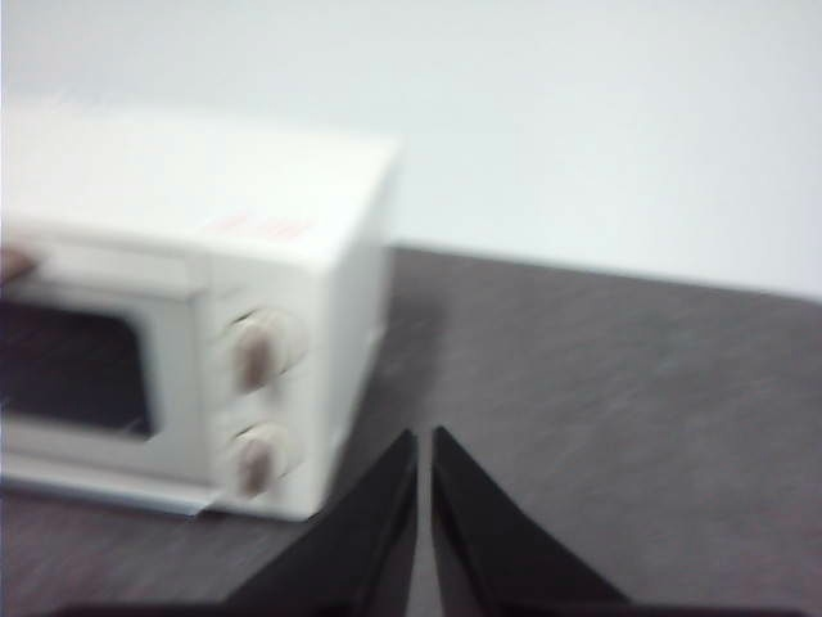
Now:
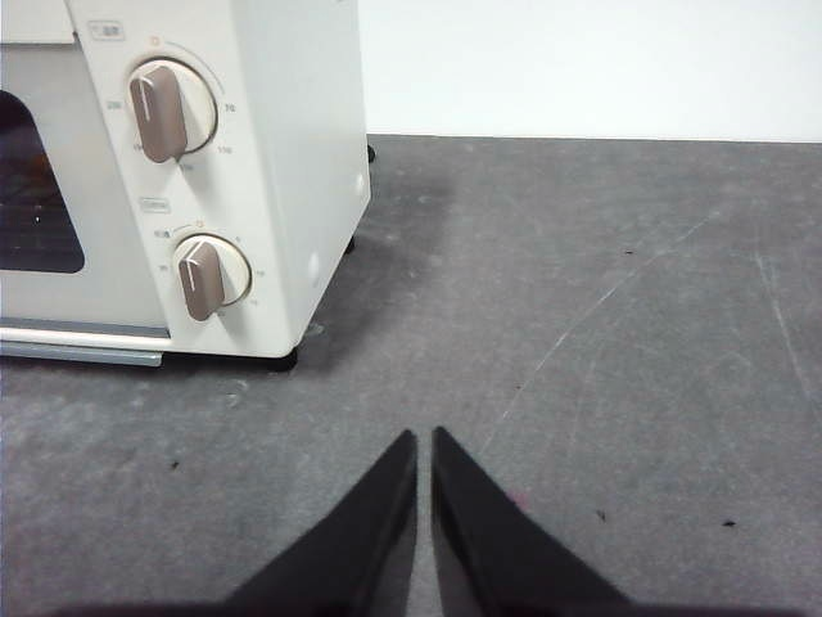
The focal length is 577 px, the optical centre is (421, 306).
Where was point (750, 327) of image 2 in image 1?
[687, 496]
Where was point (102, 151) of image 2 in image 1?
[188, 363]
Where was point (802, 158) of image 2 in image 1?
[742, 308]
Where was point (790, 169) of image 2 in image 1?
[732, 320]
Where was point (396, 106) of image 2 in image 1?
[395, 219]
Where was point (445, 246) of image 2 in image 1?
[437, 383]
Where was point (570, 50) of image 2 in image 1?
[553, 194]
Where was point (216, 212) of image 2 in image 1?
[275, 415]
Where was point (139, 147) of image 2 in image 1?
[222, 366]
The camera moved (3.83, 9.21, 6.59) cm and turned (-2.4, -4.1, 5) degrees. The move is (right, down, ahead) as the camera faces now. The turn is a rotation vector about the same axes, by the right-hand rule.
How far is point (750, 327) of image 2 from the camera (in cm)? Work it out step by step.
Same point in image 1: (687, 496)
Lens distortion: small
Corrected for the turn = (687, 496) rotated by (2.4, 4.1, -5) degrees = (750, 450)
Parallax in y = 450 - 327 = 123 px
Pixels from centre = 450 - 306 = 144 px
Depth = (focal length * move down - pixels from centre * move ahead) / parallax = (577 * 9.21 - 144 * 6.59) / 123 = (5314.17 - 948.96) / 123 = 4365.21 / 123 = 35.5 cm
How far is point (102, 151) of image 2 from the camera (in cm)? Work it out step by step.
Same point in image 1: (188, 363)
Lens distortion: small
Corrected for the turn = (188, 363) rotated by (2.4, 4.1, -5) degrees = (240, 355)
Parallax in y = 355 - 151 = 204 px
Pixels from centre = 355 - 306 = 49 px
Depth = (focal length * move down - pixels from centre * move ahead) / parallax = (577 * 9.21 - 49 * 6.59) / 204 = (5314.17 - 322.91) / 204 = 4991.26 / 204 = 24.5 cm
